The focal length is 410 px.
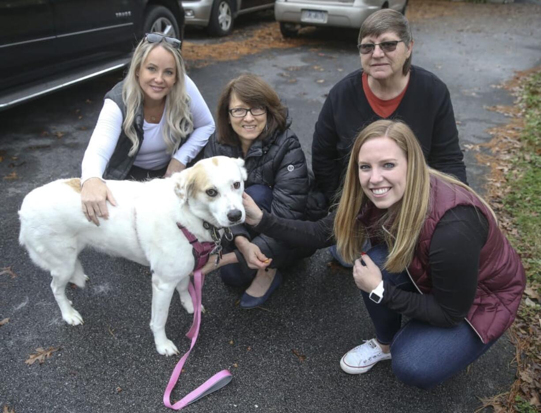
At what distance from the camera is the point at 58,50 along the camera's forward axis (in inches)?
201

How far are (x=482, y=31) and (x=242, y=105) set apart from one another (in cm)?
1366

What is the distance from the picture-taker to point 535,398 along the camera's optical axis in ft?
8.28

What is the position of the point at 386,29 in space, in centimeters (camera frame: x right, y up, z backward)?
(77, 118, -273)

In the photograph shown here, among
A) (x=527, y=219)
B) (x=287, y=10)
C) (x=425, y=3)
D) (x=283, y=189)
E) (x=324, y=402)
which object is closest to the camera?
(x=324, y=402)

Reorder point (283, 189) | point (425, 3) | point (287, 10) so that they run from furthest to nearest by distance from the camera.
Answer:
point (425, 3) → point (287, 10) → point (283, 189)

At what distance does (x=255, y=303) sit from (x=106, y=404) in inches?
47.3

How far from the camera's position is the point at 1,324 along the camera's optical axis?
9.43 feet

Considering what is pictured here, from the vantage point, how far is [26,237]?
2.69 metres

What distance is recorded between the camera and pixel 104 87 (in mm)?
6891

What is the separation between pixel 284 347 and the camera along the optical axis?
112 inches

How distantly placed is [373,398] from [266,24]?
453 inches

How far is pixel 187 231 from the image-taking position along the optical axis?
8.51 feet

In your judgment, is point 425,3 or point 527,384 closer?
point 527,384

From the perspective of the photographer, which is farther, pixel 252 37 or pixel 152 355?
pixel 252 37

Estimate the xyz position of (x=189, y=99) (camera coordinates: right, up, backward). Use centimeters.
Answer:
(-68, 89, -340)

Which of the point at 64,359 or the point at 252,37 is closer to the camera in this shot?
the point at 64,359

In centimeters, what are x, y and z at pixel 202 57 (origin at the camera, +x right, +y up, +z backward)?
(-141, 310, -852)

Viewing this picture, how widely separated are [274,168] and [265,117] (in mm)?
379

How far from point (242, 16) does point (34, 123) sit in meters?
8.58

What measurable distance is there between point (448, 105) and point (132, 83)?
2345 mm

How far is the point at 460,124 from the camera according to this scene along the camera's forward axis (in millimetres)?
6504

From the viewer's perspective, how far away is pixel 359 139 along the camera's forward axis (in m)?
2.28
